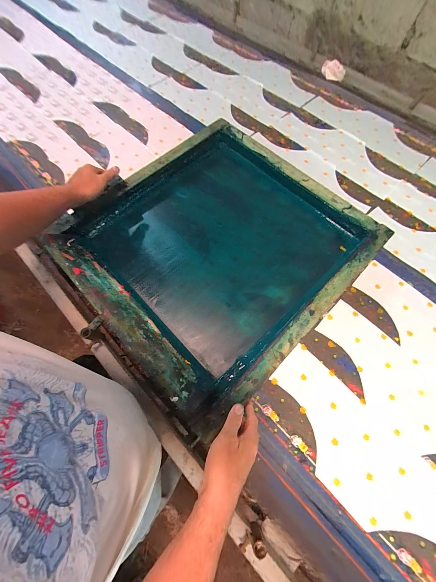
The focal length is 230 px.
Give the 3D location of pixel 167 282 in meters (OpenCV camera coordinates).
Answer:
(-0.129, -0.022, 0.578)

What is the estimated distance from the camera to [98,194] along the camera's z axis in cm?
55.6

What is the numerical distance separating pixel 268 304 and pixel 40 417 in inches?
17.48

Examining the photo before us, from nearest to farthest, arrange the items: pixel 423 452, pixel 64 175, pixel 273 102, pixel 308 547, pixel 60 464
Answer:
pixel 60 464 → pixel 308 547 → pixel 423 452 → pixel 64 175 → pixel 273 102

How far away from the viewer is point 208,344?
1.694 feet

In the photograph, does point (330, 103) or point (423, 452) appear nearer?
point (423, 452)

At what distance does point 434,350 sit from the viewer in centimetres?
50.7

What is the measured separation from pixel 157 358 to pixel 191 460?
20.7 centimetres

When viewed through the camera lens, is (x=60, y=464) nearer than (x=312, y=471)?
Yes

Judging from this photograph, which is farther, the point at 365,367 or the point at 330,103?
the point at 330,103

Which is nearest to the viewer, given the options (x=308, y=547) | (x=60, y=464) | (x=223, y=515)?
(x=60, y=464)

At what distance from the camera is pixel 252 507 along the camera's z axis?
0.465 metres

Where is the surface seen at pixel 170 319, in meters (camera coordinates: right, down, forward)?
(-0.113, 0.067, 0.538)

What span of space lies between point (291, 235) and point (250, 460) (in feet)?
1.746

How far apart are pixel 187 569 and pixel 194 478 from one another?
0.563 feet

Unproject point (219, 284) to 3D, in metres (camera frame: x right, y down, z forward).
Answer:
(0.003, -0.017, 0.574)

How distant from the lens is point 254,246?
0.615 m

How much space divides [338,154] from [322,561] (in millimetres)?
993

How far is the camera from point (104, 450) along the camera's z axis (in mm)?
303

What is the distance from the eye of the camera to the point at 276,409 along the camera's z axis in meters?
0.463

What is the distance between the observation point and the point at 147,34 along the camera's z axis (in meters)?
0.967

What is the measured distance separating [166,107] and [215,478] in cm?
104.9

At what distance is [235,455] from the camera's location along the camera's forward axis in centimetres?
32.3
